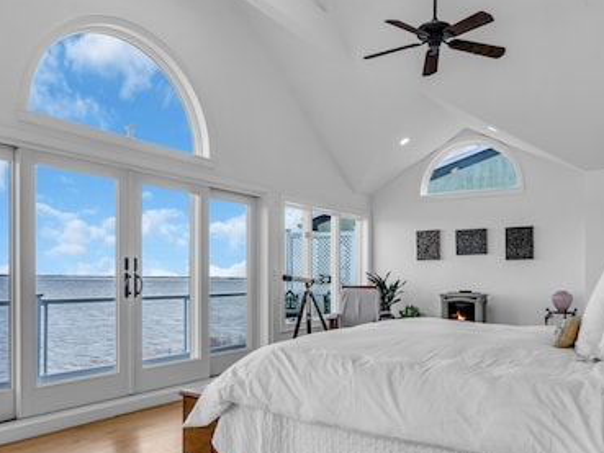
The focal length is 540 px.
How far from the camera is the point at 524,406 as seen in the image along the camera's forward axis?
161 cm

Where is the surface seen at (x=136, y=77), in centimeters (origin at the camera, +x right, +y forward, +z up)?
(-136, 463, 122)

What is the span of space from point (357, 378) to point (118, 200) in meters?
2.95

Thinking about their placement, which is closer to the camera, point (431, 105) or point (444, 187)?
point (431, 105)

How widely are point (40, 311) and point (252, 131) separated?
2726 millimetres

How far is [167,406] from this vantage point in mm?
4364

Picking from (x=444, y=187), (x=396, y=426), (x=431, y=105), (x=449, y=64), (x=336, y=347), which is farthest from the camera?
(x=444, y=187)

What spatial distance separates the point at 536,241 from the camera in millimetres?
6704

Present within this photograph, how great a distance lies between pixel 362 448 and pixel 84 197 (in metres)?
3.04

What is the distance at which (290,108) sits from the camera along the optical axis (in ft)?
20.5

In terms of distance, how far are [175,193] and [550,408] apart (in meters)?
3.80

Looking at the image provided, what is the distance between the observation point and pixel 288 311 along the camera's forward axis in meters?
6.44

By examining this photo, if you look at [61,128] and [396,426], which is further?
[61,128]

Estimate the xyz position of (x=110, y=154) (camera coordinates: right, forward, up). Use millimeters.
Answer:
(-1431, 4159, 531)

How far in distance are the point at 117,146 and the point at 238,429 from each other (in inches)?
107

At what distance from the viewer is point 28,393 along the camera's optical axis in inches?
142

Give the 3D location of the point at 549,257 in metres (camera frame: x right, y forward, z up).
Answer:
(3.11, 6.62, -0.40)

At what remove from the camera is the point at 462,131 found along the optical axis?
23.7 ft

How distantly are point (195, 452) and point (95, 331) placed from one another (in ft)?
5.78

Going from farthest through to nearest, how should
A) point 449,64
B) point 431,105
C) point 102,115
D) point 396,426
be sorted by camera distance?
point 431,105 → point 449,64 → point 102,115 → point 396,426

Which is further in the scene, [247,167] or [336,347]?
[247,167]

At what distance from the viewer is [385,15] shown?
200 inches

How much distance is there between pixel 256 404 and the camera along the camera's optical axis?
2147 mm
